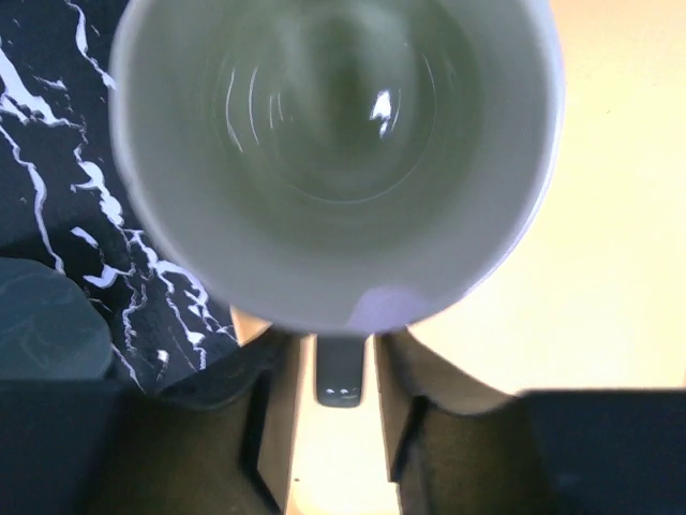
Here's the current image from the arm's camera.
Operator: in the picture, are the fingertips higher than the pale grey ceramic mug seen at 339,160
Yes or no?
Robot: No
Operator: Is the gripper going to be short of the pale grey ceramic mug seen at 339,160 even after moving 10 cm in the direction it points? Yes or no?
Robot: No
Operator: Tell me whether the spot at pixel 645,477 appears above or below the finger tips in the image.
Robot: Below
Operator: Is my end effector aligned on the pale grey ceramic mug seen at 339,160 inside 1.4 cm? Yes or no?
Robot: No
